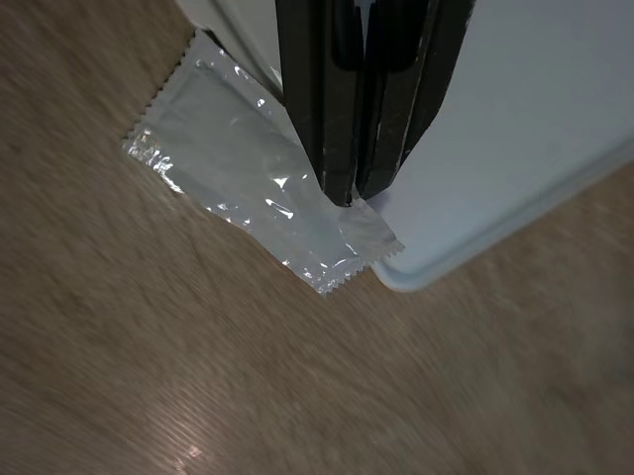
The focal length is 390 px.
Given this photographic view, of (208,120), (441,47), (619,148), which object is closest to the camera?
(441,47)

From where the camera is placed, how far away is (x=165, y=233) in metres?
0.116

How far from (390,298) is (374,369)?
3.9cm

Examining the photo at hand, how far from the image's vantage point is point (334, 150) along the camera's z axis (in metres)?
0.081

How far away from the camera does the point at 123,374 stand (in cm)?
14.9

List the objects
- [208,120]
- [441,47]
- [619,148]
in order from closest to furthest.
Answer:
[441,47]
[208,120]
[619,148]

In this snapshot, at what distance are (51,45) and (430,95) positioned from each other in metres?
0.084

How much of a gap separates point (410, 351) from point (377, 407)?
38mm

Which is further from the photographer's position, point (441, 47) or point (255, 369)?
point (255, 369)

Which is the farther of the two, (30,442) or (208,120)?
(30,442)

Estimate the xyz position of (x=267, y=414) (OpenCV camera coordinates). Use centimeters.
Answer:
(-2.3, 7.6, 17.7)

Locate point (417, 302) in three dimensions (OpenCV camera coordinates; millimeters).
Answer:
(39, 22, 155)

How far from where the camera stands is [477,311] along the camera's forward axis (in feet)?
0.543

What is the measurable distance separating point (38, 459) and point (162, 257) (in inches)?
5.29

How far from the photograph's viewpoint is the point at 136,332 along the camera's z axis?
0.137 m

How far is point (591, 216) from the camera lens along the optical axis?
145 millimetres

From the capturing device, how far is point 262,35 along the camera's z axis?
0.315ft

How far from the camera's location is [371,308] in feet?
0.494

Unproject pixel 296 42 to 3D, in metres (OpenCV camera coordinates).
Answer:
(-0.003, -0.032, 0.061)

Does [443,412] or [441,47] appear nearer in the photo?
[441,47]

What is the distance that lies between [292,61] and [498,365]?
0.583 feet

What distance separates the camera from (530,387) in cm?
20.1
